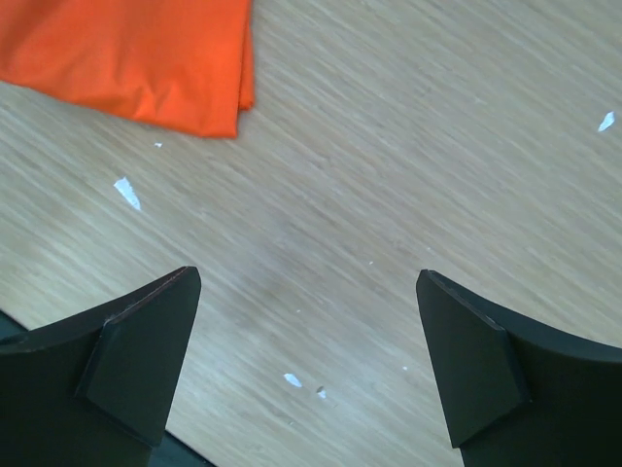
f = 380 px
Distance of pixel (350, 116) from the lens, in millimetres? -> around 386 mm
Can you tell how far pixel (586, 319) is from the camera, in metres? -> around 0.377 m
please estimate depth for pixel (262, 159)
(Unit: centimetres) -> around 37.0 cm
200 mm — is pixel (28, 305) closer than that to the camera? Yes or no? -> no
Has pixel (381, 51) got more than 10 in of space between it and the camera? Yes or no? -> yes
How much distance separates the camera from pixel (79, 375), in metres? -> around 0.075 m
